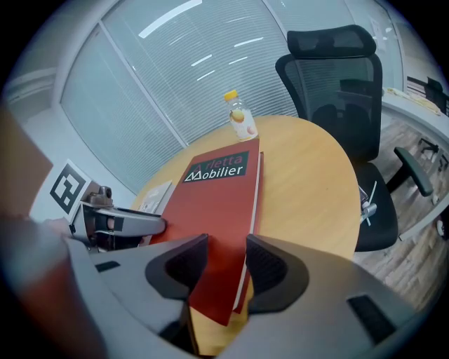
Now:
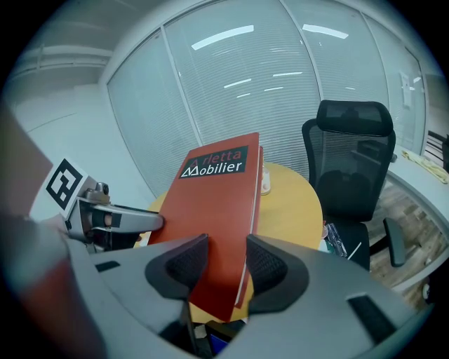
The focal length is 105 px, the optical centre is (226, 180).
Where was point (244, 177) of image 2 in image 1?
moved
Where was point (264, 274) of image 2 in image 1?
on the gripper
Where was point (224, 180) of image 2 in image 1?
moved
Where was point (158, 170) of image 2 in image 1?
[135, 170]
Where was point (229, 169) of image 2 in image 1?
moved
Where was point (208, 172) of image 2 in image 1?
moved
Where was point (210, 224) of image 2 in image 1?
moved
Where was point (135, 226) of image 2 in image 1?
moved
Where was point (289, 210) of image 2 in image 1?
[292, 149]
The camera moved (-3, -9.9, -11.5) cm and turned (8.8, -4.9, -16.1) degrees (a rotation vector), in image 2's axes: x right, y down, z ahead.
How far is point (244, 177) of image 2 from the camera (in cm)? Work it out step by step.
Match in image 1: it moved, so can't triangulate
Depth ≈ 13.3 cm
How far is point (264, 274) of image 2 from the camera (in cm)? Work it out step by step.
Match in image 1: it moves with the camera, so can't triangulate
Depth ≈ 6.5 cm
